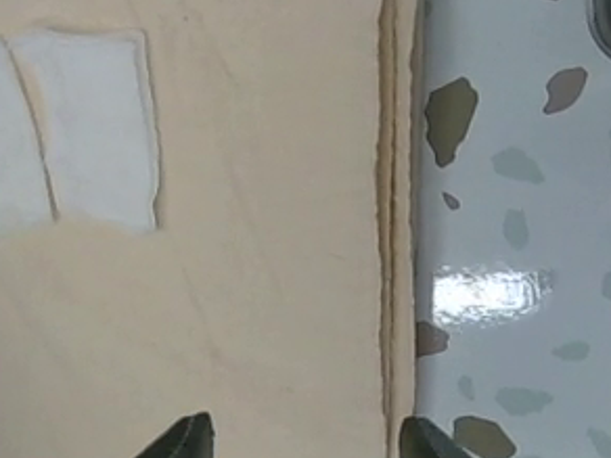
Of the surface at (486, 199) and the surface at (227, 226), the camera is closer to the surface at (486, 199).
Along the camera's viewing axis, the surface at (256, 298) is 27.8 cm out.
With the surface at (476, 80) set to zero depth, the surface at (74, 344) sits at 9.9 cm.
The image puts the surface at (61, 84) at a depth of 28.9 cm.
The camera is separated from the surface at (65, 32) by 28.1 cm.
